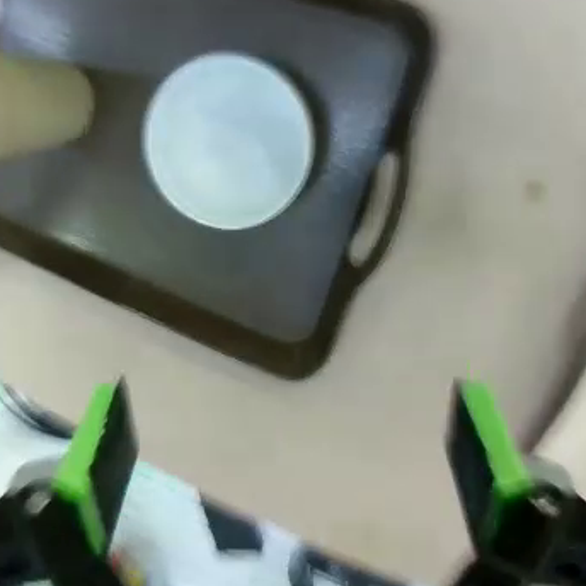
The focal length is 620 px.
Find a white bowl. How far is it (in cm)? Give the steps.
Position in the image: (229, 130)
Edge pixels: (166, 78), (290, 202)
Size in the image = √((290 − 166)² + (202 − 78)²) = 175 px
True size ≈ 12.0 cm
Distance = focal length × true size / size in the image = 620 × 12.0 / 175 = 42.5 cm
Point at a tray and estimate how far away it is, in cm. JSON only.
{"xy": [118, 5], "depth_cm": 46.3}
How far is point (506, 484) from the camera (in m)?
0.102
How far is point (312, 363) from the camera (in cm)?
45.8
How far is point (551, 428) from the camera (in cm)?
41.0
